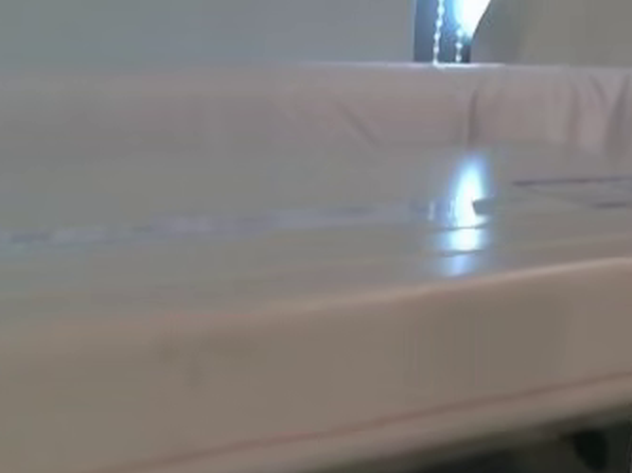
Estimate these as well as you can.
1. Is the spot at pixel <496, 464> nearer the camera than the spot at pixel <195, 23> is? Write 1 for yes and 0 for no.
1
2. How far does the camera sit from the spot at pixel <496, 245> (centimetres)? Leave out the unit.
23.7
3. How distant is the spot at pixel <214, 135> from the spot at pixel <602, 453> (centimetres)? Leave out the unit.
33.7
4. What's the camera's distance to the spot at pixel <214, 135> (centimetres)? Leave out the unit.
50.4
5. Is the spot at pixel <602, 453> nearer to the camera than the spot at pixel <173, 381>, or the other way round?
spot at pixel <173, 381>
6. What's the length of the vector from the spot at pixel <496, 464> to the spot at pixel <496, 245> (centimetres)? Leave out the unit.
7.0
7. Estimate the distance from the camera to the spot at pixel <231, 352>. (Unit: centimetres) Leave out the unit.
18.1
